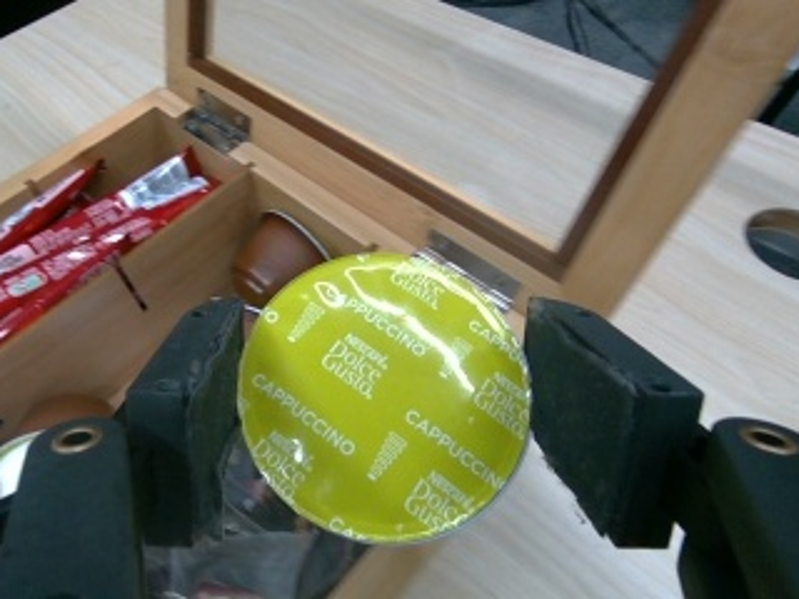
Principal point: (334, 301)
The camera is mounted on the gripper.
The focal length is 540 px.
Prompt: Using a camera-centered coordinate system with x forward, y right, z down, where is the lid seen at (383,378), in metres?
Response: (0.084, 0.007, 0.012)

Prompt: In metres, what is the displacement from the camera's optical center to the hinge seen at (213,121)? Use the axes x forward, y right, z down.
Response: (0.250, -0.056, -0.083)

